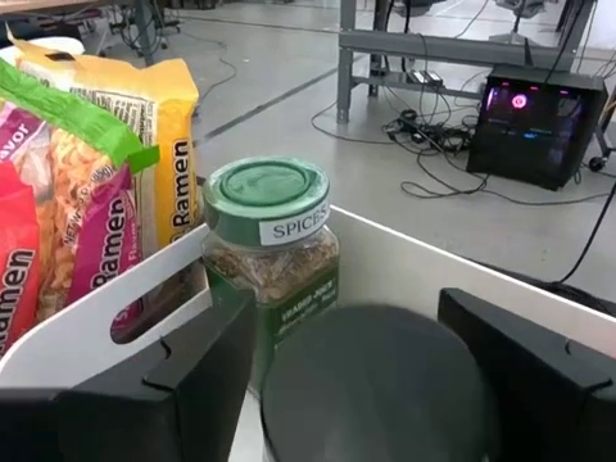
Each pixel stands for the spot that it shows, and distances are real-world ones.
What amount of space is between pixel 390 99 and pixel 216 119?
1.235m

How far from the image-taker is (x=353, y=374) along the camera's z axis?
0.263 ft

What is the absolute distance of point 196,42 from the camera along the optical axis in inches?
172.71

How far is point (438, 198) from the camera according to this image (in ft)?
6.349

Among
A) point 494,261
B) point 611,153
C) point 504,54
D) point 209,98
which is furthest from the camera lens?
point 209,98

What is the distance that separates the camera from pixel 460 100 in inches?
106.61

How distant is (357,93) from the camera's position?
3101 mm

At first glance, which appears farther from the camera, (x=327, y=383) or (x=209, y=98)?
(x=209, y=98)

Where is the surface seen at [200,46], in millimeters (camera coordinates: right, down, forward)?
(-1100, -1889, 4247)

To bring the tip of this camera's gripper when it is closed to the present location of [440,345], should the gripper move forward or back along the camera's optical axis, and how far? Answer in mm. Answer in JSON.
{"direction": "back", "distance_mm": 26}

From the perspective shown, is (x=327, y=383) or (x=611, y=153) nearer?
(x=327, y=383)

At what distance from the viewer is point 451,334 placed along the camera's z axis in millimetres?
84

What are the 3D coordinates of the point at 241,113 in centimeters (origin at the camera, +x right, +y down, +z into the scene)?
(-45.1, -79.9, 282.8)

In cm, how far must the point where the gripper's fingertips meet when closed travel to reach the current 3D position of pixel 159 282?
8.9

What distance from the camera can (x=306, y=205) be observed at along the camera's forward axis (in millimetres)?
137

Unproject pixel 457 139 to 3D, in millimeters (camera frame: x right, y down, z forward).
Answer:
(829, -509, 2303)

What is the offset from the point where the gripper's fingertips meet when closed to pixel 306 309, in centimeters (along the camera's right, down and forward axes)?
(-1.1, 1.2, 5.5)

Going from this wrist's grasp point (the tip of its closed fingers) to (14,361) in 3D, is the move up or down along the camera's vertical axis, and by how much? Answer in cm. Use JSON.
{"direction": "down", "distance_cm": 2.0}

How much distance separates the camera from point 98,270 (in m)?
0.150

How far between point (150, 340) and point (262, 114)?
9.093 feet

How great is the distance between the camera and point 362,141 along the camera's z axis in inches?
95.45

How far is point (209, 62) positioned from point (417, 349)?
13.727 ft

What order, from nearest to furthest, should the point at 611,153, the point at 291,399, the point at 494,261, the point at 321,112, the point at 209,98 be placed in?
the point at 291,399
the point at 494,261
the point at 611,153
the point at 321,112
the point at 209,98

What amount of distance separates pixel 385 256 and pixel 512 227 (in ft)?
5.854

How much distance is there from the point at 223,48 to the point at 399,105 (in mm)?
2245

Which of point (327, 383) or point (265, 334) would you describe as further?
point (265, 334)

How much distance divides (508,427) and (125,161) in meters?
0.141
